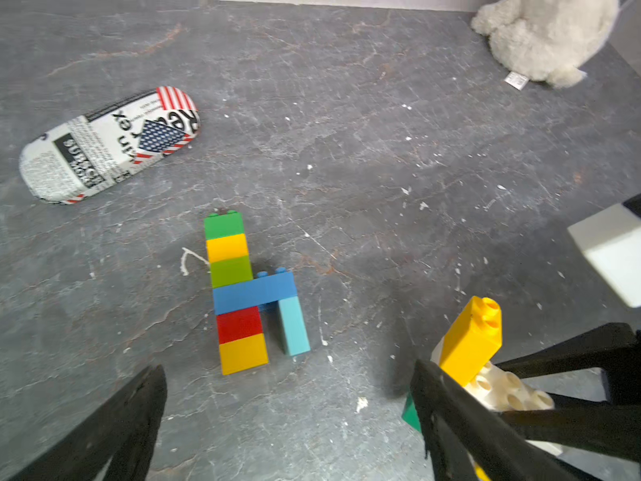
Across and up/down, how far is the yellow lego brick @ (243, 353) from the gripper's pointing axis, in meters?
left 0.033 m; down 0.071 m

